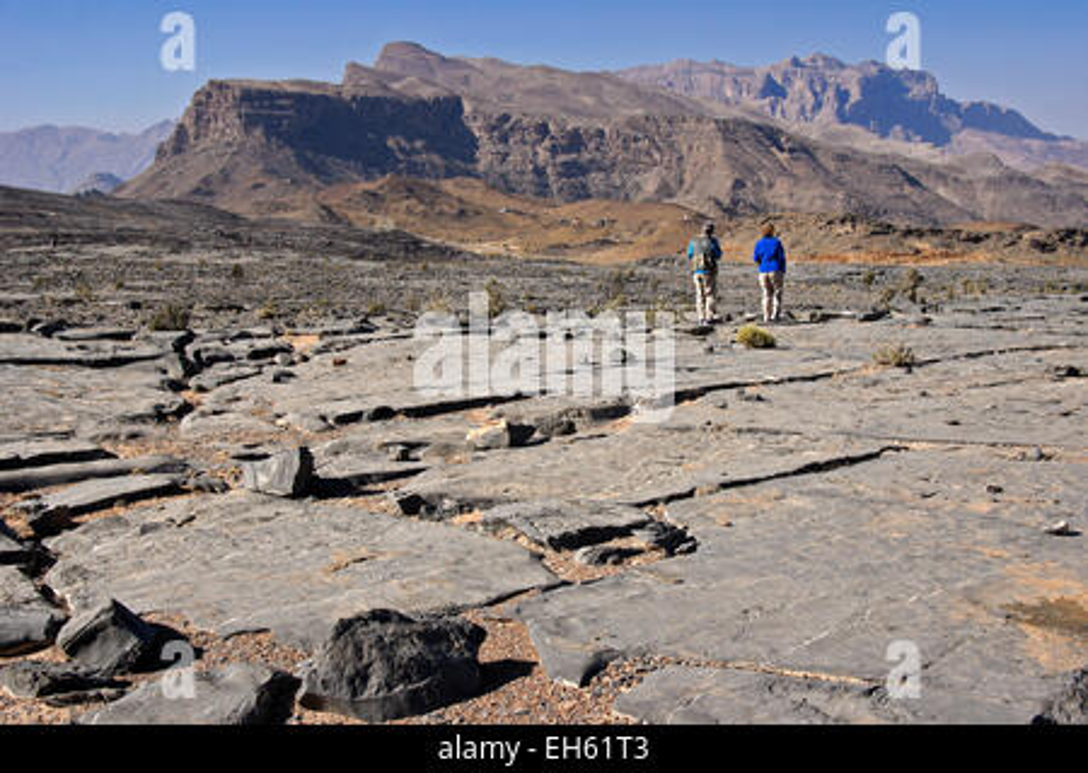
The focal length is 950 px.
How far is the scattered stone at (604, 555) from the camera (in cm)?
482.6
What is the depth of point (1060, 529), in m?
4.859
